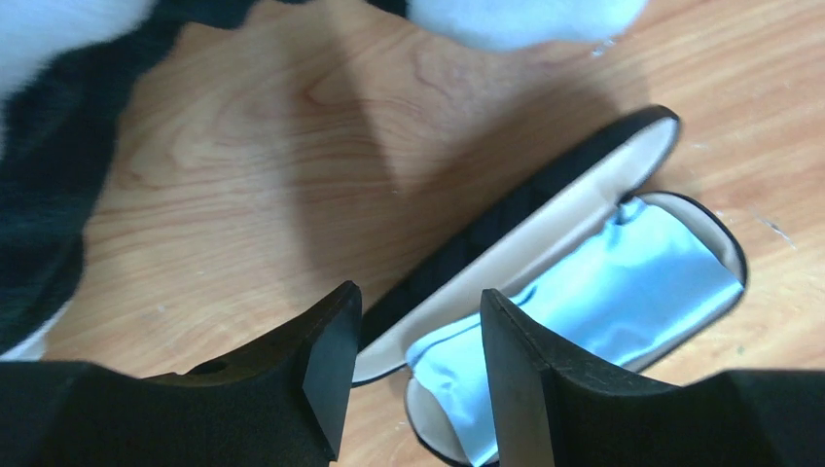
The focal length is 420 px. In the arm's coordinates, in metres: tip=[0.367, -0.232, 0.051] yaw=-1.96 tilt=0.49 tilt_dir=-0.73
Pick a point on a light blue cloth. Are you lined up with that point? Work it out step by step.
Light blue cloth: at (640, 286)
Where the gripper would land: (404, 245)
Gap right in the picture ≈ 0.096 m
Gap up in the picture ≈ -0.011 m
Picture right, in the arm's axes = (cos(yaw), sin(yaw)) = (cos(-1.96), sin(-1.96)) = (-0.379, -0.925)
Picture up, in the arm's axes = (-sin(yaw), cos(yaw)) = (0.925, -0.379)
Move = gap right × picture right + gap up × picture up = 0.096 × (-0.379, -0.925) + (-0.011) × (0.925, -0.379) = (-0.047, -0.085) m
Target = tip + move = (0.367, -0.232) + (-0.047, -0.085) = (0.320, -0.317) m
Length of the move = √((-0.047)² + (-0.085)²) = 0.097 m
Lined up (within 0.02 m)? 0.097 ≥ 0.02, so no
